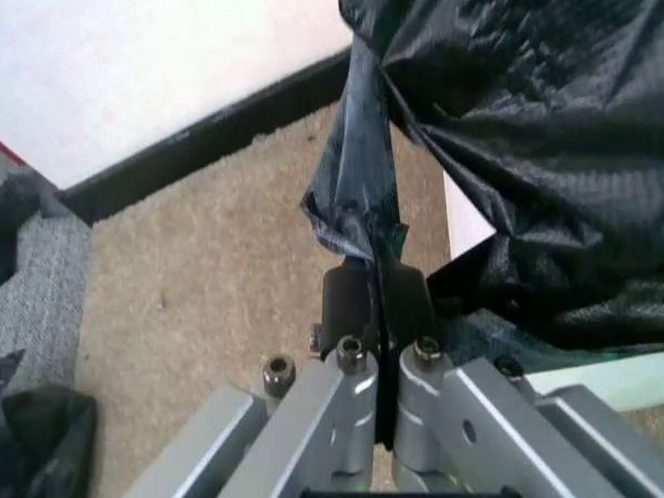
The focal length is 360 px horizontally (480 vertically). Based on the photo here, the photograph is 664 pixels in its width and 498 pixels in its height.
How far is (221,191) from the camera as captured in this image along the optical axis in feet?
1.55

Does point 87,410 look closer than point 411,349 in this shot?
No

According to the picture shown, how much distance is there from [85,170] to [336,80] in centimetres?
34.1

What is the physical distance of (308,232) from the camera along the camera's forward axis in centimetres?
41.4

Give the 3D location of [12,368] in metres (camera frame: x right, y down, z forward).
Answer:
(-0.351, 0.099, 0.392)

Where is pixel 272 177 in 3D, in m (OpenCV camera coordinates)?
(-0.075, -0.068, 0.458)

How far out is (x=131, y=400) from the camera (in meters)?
0.40

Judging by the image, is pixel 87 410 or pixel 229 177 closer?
pixel 87 410

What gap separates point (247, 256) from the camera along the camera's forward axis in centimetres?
42.4

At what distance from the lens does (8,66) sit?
36.3 centimetres

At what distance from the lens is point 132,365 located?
41.2cm

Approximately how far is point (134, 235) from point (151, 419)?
20.2cm

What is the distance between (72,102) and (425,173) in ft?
1.33

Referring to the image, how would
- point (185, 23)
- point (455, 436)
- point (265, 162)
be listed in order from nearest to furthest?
point (455, 436)
point (185, 23)
point (265, 162)

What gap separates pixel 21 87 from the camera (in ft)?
1.25

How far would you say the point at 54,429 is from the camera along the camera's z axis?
0.36m

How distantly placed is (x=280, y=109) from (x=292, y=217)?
11.3cm

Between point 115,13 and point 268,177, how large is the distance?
0.20 metres

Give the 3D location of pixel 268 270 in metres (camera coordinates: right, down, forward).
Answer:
(-0.071, 0.019, 0.408)

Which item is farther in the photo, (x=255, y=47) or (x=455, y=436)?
(x=255, y=47)

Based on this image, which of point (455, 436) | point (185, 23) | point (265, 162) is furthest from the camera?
point (265, 162)

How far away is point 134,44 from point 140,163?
13.3 centimetres

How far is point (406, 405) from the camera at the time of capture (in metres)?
0.09
